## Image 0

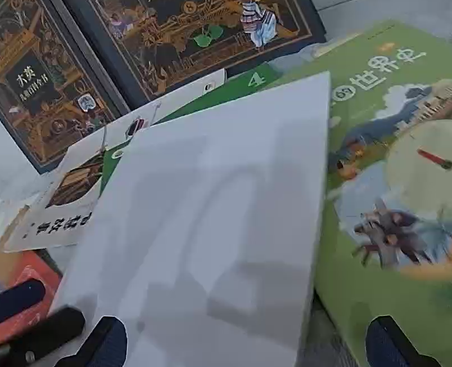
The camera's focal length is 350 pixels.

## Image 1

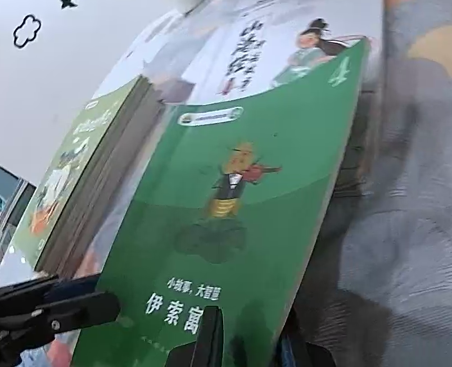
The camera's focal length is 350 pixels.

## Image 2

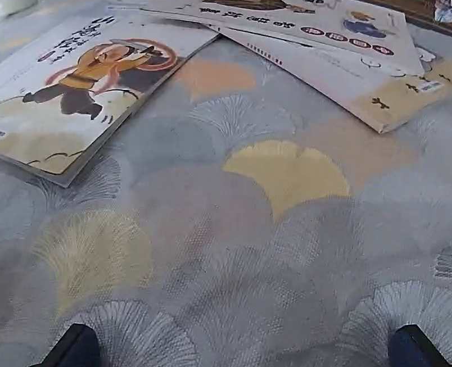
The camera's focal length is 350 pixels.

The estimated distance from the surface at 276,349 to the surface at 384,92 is 16.5 centimetres.
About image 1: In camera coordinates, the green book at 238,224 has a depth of 16.3 centimetres.
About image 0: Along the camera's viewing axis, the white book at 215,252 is 15.6 centimetres out.
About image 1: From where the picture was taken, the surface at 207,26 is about 44.7 centimetres away.
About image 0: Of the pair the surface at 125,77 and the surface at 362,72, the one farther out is the surface at 125,77.
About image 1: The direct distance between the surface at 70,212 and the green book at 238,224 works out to 21.3 centimetres.
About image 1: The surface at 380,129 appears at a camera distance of 15.6 centimetres.
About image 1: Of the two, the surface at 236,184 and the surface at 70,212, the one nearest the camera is the surface at 236,184.
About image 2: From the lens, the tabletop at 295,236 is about 13.1 centimetres away.
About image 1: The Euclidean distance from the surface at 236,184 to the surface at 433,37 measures 14.5 centimetres.
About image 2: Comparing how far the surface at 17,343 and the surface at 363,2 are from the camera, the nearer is the surface at 17,343.
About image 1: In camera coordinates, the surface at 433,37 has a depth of 16.4 centimetres.
